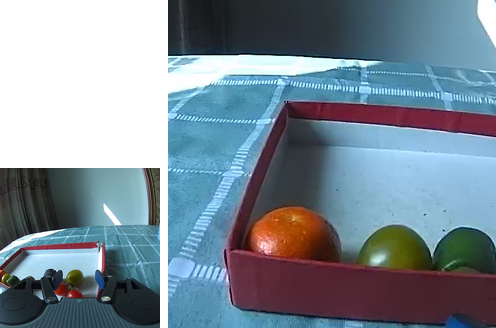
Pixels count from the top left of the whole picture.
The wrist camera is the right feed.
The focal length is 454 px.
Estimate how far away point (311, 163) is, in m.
0.32
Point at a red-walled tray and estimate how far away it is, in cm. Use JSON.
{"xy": [430, 292], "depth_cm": 17.9}
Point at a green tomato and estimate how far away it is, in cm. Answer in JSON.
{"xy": [394, 248], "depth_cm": 19.2}
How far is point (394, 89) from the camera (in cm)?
48.1
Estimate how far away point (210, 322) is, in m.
0.20
